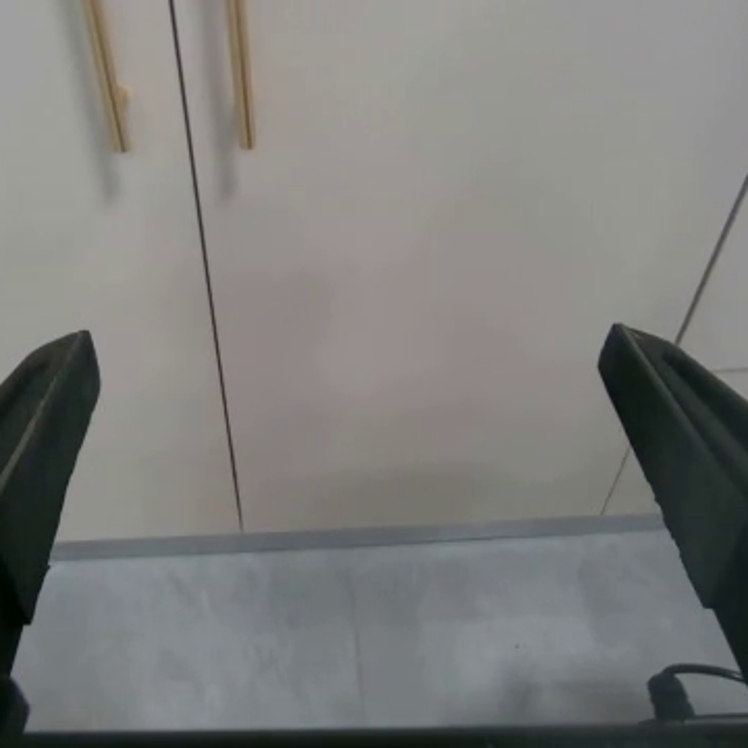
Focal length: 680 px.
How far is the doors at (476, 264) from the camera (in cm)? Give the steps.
Physical span ≈ 38.0 cm
Endpoints: (221, 264), (701, 264)
Span in pixels = 701 - 221 = 480 px
Distance from the camera = focal length × physical span / span in pixels = 680 × 38.0 / 480 = 53.8 cm
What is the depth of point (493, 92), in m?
0.434
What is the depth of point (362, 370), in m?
0.590
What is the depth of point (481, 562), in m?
0.820
